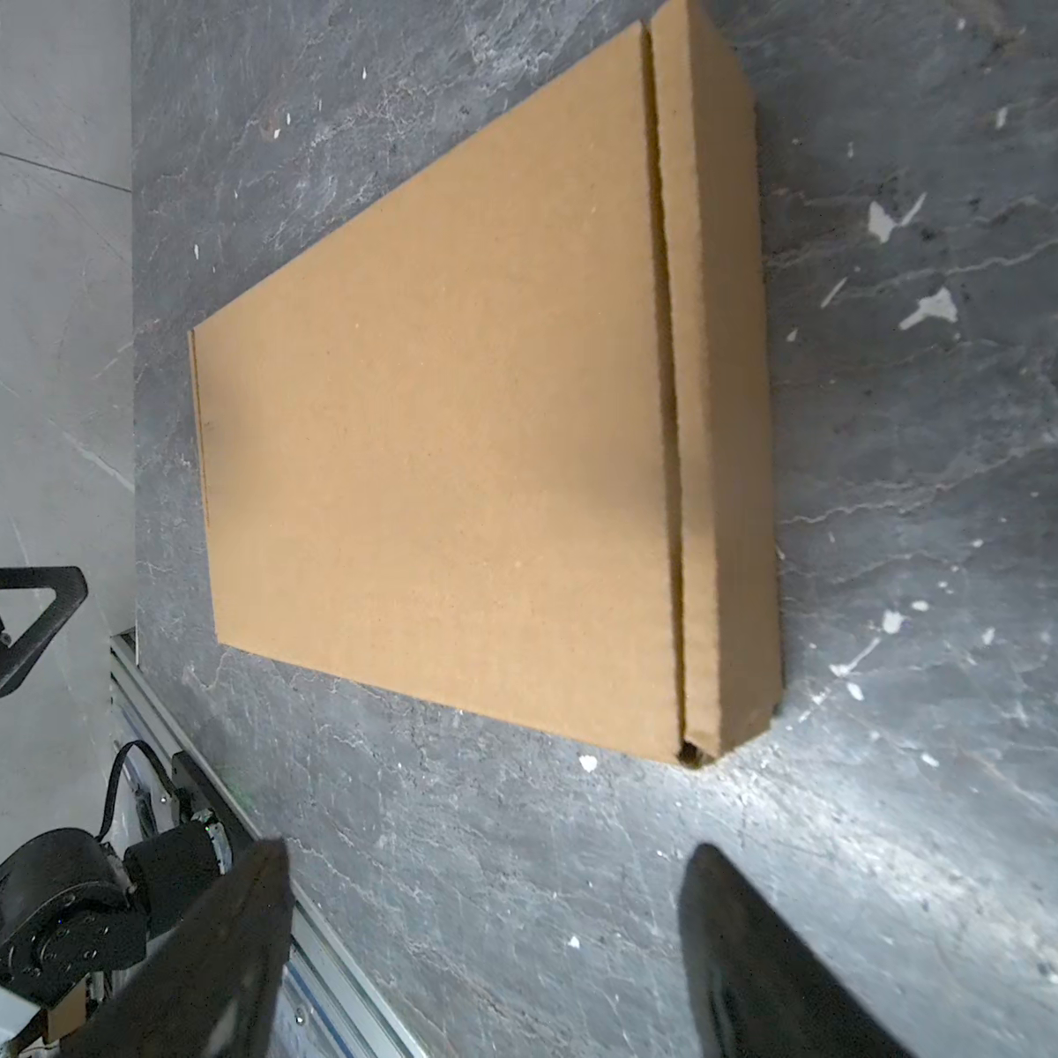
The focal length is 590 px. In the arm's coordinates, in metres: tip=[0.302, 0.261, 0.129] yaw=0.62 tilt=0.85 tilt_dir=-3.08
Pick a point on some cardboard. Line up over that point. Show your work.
Cardboard: pixel (483, 394)
Where the gripper would land: (673, 740)
Gap right in the image ≈ -0.058 m
Gap up in the image ≈ 0.083 m
Image right, in the arm's axes = (cos(yaw), sin(yaw)) = (cos(0.62), sin(0.62)) = (0.814, 0.581)
Image up, in the arm's axes = (-sin(yaw), cos(yaw)) = (-0.581, 0.814)
Move = gap right × image right + gap up × image up = -0.058 × (0.814, 0.581) + 0.083 × (-0.581, 0.814) = (-0.095, 0.034) m
Goal = tip + move = (0.302, 0.261) + (-0.095, 0.034) = (0.207, 0.295) m
Length of the move = √((-0.095)² + 0.034²) = 0.101 m
Lined up before the move (within 0.02 m)? 0.101 ≥ 0.02, so no
